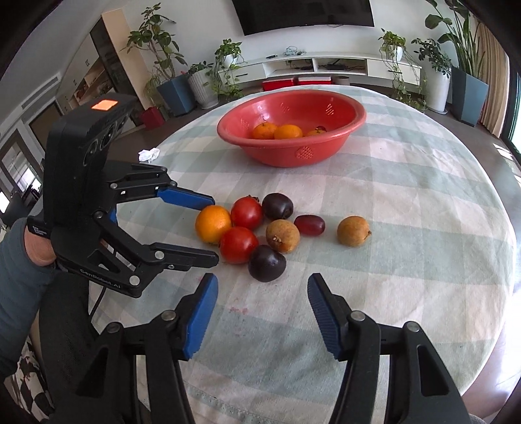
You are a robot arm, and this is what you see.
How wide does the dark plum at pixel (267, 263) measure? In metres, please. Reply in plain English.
Measured across, the dark plum at pixel (267, 263) comes to 0.027 metres.
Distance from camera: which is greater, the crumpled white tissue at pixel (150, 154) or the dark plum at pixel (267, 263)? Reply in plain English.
Between the crumpled white tissue at pixel (150, 154) and the dark plum at pixel (267, 263), the object deeper in the scene is the crumpled white tissue.
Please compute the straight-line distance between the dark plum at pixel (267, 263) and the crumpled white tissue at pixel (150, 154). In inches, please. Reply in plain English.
A straight line from the dark plum at pixel (267, 263) to the crumpled white tissue at pixel (150, 154) would be 14.5 inches long.
